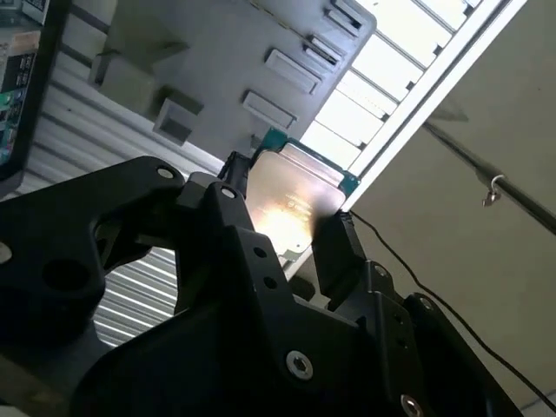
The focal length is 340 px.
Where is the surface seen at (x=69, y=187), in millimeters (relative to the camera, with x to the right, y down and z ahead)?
(-48, -5, 80)

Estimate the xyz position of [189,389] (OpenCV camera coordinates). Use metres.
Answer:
(-0.015, 0.031, 0.058)

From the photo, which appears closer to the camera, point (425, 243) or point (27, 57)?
point (27, 57)

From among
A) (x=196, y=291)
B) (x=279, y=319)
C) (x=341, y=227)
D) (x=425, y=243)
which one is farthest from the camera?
(x=425, y=243)

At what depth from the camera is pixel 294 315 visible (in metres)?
0.072

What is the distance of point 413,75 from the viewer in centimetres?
35.6

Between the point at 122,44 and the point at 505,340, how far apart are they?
2172mm

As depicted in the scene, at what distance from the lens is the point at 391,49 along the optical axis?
0.343m

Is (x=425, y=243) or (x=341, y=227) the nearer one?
(x=341, y=227)

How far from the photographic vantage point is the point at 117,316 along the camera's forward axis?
541 mm

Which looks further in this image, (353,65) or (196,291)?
(353,65)

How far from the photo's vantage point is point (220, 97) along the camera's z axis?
36.1cm

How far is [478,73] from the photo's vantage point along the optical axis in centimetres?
112.0

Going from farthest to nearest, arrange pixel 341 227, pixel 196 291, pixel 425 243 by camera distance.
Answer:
pixel 425 243
pixel 341 227
pixel 196 291

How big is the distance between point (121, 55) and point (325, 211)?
11.94 inches

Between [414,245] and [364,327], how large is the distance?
1498 millimetres

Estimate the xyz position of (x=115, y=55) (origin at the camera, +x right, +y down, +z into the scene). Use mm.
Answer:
(-156, -147, 329)

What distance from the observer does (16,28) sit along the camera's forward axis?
11.23 inches

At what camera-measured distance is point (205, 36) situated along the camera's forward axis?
331 millimetres

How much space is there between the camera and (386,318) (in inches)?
3.45

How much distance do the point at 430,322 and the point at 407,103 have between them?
0.318 metres

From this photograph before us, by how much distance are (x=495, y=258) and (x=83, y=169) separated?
1621 millimetres

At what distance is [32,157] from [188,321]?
1.427 feet
